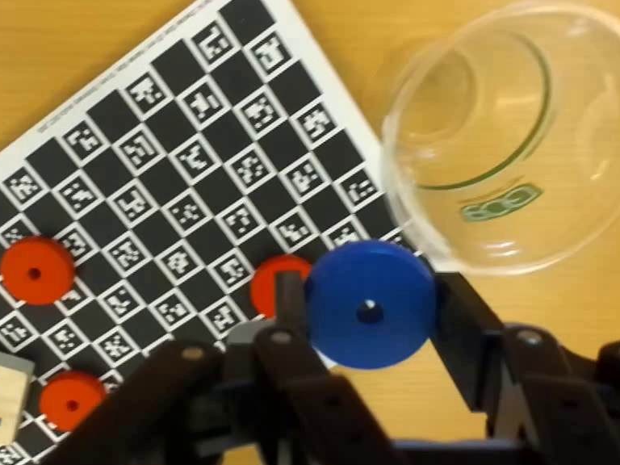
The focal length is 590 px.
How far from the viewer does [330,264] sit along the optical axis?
0.537 ft

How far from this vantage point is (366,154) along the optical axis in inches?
11.81

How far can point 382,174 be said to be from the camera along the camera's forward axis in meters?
0.304

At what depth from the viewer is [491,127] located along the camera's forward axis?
31.4 centimetres

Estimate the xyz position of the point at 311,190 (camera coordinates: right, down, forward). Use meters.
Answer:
(0.000, -0.022, 0.304)

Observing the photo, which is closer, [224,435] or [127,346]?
[224,435]

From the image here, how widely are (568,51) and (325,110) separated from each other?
125mm

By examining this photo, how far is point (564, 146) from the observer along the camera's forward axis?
1.057 feet

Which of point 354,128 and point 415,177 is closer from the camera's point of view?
point 354,128

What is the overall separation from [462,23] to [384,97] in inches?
1.97

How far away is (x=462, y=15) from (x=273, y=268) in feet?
0.509

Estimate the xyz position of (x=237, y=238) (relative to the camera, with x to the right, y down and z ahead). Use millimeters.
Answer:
(-38, 3, 309)

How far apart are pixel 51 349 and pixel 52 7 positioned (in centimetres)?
18.1

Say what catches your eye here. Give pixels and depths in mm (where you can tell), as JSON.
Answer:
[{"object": "transparent cup", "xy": [523, 137]}, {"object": "blue circle", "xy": [365, 265], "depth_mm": 162}]

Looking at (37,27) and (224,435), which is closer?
(224,435)

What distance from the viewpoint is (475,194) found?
32.9 centimetres

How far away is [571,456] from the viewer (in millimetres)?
88

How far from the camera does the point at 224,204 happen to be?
0.993 ft
